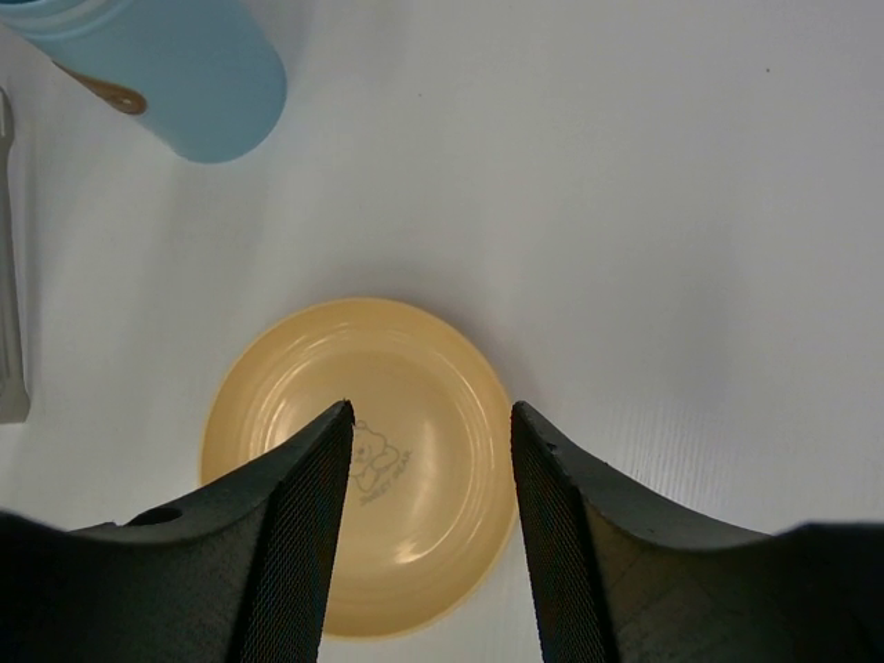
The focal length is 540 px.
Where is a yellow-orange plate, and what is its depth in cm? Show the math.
Position in the image: (431, 493)
Edges: (270, 330), (477, 584)
Size in the image = sqrt((477 - 270)^2 + (584 - 330)^2) = 328 px
True size: about 19.4 cm
Distance = focal length * true size / size in the image = 540 * 19.4 / 328 = 31.9 cm
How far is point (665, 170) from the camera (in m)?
0.34
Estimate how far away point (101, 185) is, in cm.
40.4
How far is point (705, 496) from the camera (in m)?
0.31
